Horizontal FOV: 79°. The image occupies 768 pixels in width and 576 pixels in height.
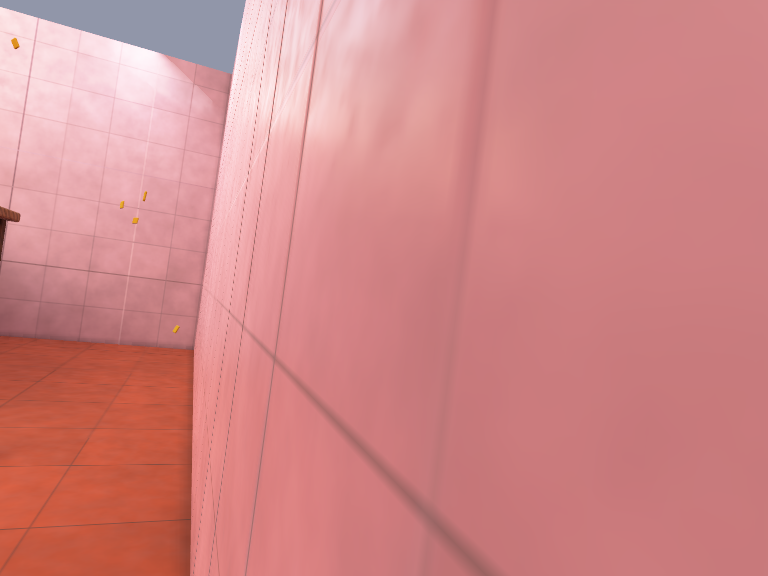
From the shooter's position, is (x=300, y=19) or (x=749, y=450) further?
(x=300, y=19)

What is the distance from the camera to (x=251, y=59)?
1.089 metres

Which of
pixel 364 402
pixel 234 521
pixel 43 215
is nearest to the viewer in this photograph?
pixel 364 402

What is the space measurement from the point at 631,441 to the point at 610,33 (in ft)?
0.202

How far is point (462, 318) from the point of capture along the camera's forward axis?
0.336 feet

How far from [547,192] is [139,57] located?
11.853 feet

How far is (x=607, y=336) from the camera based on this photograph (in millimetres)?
67

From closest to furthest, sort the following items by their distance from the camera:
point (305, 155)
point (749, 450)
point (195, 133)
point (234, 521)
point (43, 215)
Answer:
point (749, 450) < point (305, 155) < point (234, 521) < point (43, 215) < point (195, 133)

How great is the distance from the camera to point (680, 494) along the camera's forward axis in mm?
54

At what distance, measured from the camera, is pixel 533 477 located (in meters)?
0.076

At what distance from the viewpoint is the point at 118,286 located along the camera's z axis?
296.1 centimetres

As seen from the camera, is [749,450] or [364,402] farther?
[364,402]

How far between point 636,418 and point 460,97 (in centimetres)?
8.7

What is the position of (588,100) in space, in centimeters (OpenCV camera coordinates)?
(3.3, -3.1, 7.6)

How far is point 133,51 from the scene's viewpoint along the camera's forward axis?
9.728 feet

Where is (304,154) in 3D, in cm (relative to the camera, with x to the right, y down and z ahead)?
(-5.2, -8.7, 30.4)

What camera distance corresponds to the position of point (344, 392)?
0.555 ft

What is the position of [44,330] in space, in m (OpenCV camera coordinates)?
(-2.055, 0.257, 2.818)

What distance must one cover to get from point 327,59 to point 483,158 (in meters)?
0.210

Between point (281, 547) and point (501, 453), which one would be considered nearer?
point (501, 453)

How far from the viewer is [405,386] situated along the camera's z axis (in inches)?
4.88

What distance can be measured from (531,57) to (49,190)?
135.85 inches
